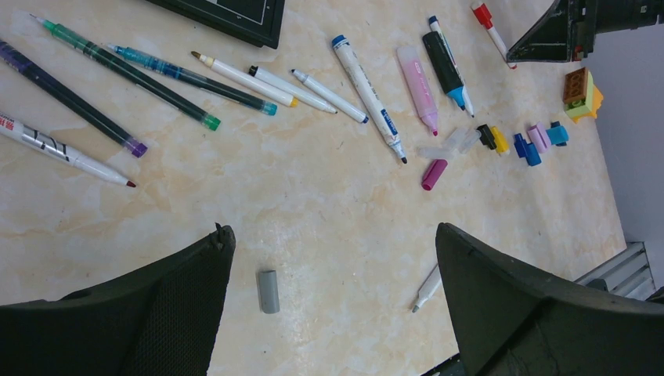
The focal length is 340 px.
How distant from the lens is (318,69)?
31.6cm

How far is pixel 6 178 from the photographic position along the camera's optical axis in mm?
190

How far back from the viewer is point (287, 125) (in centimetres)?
29.0

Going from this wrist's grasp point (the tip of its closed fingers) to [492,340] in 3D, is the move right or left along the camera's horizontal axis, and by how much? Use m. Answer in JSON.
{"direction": "right", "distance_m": 0.044}

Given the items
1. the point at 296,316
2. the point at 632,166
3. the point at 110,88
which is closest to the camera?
the point at 110,88

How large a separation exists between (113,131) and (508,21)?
21.95 inches

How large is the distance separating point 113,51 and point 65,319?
233 mm

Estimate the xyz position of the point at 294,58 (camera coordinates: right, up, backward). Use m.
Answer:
(-0.038, 0.117, -0.303)

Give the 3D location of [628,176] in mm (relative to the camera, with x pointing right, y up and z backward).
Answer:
(569, 22, -654)

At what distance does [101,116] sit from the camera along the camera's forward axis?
21.2 centimetres

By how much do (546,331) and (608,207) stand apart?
0.694 m

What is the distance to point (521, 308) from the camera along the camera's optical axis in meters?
0.080

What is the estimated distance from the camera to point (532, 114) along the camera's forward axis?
51.4 centimetres

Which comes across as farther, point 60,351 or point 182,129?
point 182,129

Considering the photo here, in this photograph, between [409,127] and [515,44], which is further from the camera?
[515,44]

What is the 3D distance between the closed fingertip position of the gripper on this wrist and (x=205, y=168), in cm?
14.3

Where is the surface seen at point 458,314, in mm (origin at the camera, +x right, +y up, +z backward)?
(43, -45, -121)

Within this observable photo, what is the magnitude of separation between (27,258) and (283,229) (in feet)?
0.511

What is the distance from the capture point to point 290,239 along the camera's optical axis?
0.275 metres

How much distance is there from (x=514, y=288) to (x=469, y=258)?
28mm

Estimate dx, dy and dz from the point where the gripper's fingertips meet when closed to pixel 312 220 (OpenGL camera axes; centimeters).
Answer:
(-2.1, -0.8, -13.8)

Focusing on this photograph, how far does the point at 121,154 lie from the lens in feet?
0.725

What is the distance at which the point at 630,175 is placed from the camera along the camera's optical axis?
2.137 feet

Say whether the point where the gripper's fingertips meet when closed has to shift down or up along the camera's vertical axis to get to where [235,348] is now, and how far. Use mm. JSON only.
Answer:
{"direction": "down", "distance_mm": 95}

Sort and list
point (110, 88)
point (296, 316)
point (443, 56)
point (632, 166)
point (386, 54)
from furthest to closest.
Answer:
point (632, 166) > point (443, 56) > point (386, 54) > point (296, 316) > point (110, 88)

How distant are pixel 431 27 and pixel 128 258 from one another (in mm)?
398
